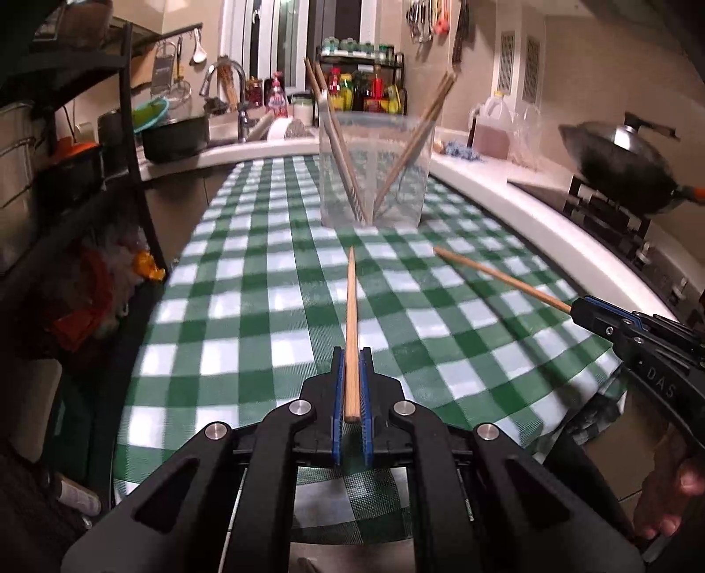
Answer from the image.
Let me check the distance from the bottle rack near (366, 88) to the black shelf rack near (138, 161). approximately 0.985 m
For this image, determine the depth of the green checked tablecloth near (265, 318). approximately 0.222 m
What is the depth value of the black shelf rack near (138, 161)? approximately 0.595 m
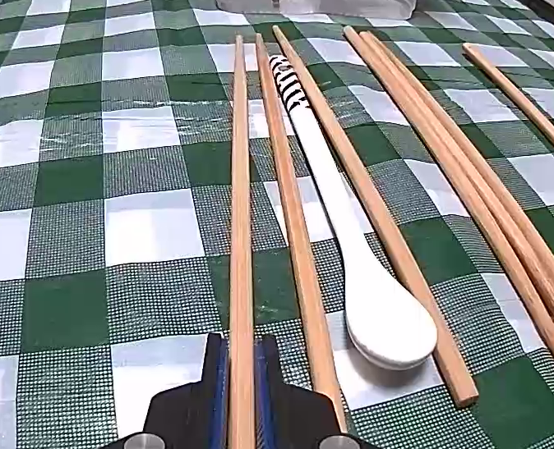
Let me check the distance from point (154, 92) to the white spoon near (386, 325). approximately 0.156 m
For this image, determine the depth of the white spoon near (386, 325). approximately 0.128 m
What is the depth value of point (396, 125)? approximately 0.218 m
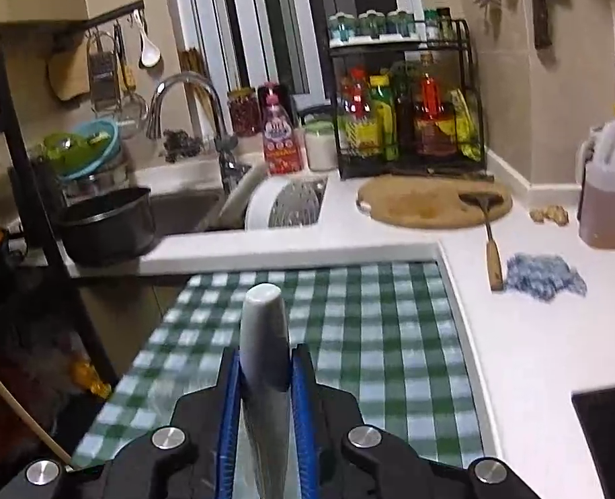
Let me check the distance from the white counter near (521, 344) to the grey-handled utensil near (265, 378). approximately 0.436 m
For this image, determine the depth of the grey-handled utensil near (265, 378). approximately 0.110 m
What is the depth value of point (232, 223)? approximately 1.003 m
